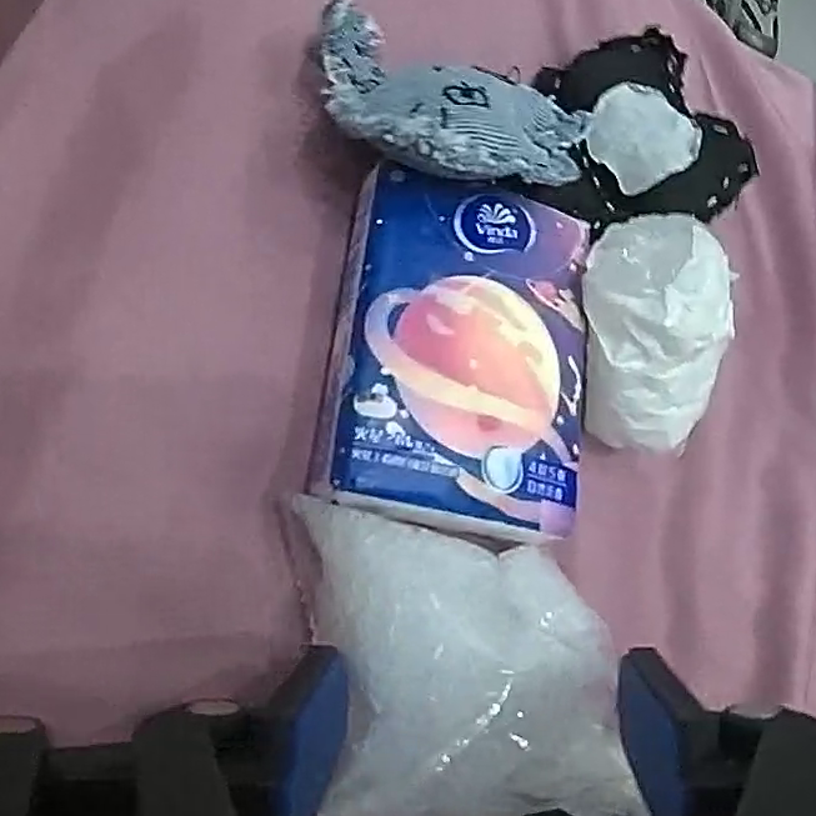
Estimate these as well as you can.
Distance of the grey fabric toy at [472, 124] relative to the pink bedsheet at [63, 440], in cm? 10.2 centimetres
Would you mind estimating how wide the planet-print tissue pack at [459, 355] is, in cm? 5.1 centimetres
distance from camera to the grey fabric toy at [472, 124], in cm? 18.5 centimetres
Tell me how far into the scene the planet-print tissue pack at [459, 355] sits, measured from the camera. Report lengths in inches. 6.9 inches
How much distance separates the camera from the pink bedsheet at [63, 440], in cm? 15.3 centimetres
